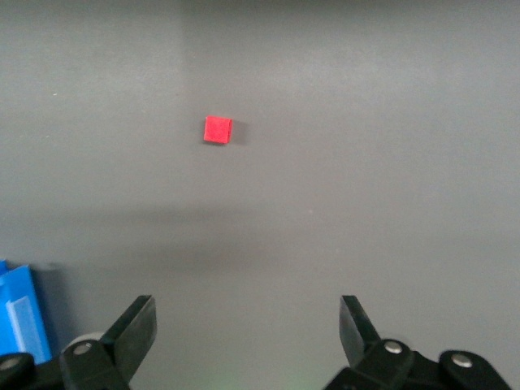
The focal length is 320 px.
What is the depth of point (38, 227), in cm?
55.6
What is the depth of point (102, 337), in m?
0.116
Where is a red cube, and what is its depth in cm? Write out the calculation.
Location: (217, 130)
Opposite edges: (204, 128), (231, 131)
Size in the image = sqrt((231 - 204)^2 + (131 - 128)^2) = 27 px
Physical size: about 4.0 cm
Distance = focal length * physical size / size in the image = 320 * 4.0 / 27 = 47.4 cm
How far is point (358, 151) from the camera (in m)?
0.514
